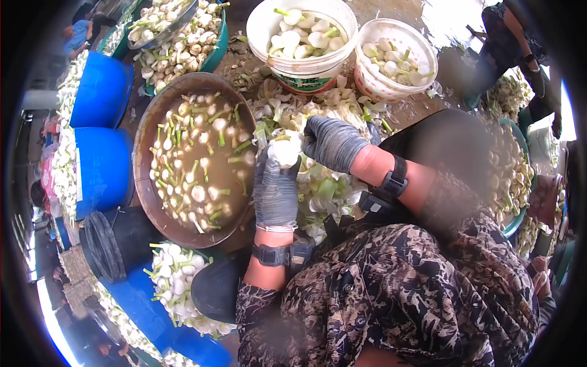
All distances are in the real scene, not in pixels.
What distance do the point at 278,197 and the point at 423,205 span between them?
0.754 feet

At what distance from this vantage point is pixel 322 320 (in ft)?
0.617

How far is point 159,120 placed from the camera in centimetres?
62.7

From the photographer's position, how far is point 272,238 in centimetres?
30.4

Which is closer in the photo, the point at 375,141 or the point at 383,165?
the point at 383,165

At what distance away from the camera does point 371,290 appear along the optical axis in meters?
0.185

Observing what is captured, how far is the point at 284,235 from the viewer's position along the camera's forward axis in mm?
316

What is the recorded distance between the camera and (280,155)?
11.53 inches

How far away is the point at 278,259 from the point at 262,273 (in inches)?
1.57

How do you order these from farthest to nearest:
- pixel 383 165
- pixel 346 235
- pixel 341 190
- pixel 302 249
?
pixel 341 190, pixel 346 235, pixel 302 249, pixel 383 165

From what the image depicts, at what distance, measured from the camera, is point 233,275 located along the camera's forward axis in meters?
0.357

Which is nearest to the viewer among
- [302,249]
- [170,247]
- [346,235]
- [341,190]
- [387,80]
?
[302,249]

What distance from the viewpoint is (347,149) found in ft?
0.885

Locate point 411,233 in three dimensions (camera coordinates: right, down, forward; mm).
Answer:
(164, 65, 223)

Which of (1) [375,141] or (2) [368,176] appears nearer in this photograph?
(2) [368,176]

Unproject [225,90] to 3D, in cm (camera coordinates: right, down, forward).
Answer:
(-24.2, -33.5, 56.0)

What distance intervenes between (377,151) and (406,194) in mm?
80

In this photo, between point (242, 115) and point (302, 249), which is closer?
point (302, 249)

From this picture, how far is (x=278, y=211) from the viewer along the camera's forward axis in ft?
0.973

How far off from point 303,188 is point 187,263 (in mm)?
537

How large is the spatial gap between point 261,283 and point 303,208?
1.083 feet

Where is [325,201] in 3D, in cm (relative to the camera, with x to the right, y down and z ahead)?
(8.9, 4.3, 55.1)

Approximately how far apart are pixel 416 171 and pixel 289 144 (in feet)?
0.691
